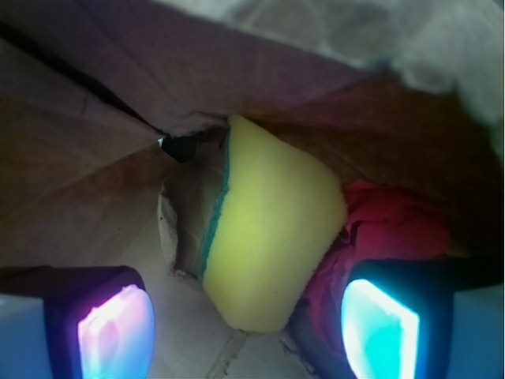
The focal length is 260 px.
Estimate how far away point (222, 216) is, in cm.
8.0
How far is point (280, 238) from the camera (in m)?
0.075
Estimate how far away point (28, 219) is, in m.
0.101
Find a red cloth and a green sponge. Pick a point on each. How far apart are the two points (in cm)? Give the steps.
Red cloth: pixel (390, 224), depth ≈ 7.1 cm
Green sponge: pixel (279, 215), depth ≈ 7.4 cm
Gap in the image plane ≈ 3.1 cm
Depth gap = 7.4 − 7.1 = 0.3 cm
Distance = √(gap in the image plane² + depth gap²) = √(3.1² + 0.3²) = 3.1 cm
